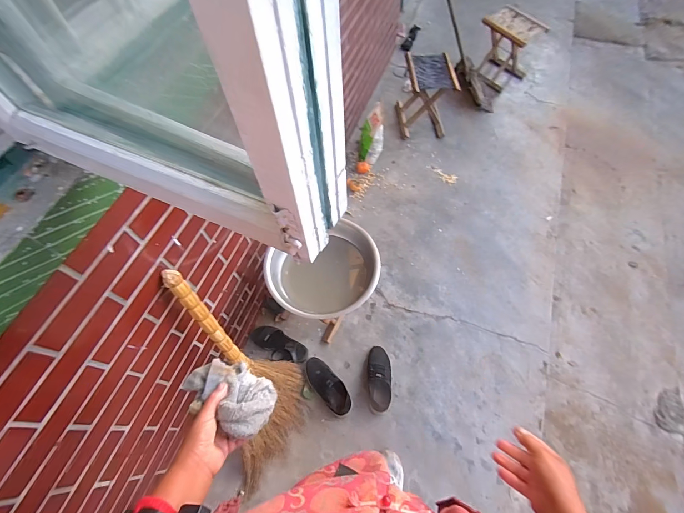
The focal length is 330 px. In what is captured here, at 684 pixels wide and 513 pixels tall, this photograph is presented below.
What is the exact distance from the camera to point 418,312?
1471mm

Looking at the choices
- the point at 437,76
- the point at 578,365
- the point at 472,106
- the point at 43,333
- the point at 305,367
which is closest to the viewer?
the point at 43,333

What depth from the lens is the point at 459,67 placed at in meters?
2.21

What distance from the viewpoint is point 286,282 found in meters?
1.17

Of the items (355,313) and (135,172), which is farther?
(355,313)

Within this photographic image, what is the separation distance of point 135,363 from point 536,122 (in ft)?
8.03

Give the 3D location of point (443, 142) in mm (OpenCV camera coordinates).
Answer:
(626, -702, 2015)

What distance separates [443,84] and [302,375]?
5.365 ft

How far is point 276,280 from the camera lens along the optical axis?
1.14 m

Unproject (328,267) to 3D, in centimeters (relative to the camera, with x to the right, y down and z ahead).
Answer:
(-4.8, 3.8, 115.2)

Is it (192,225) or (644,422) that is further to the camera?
(644,422)

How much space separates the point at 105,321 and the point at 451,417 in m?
1.20

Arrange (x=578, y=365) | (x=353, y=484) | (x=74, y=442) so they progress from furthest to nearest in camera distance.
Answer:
1. (x=578, y=365)
2. (x=74, y=442)
3. (x=353, y=484)

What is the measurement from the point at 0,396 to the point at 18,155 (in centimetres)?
38.3

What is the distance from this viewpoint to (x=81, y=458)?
2.364 ft

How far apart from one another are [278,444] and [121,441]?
1.885ft

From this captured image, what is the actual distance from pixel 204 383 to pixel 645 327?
2.04 meters

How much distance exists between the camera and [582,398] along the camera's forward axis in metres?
1.43

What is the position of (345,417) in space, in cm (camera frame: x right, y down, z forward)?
(1.2, 62.3, 126.4)

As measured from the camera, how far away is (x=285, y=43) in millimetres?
186

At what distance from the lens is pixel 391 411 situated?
4.219 feet

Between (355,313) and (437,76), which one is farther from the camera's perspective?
(437,76)

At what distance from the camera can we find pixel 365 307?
1.46 m
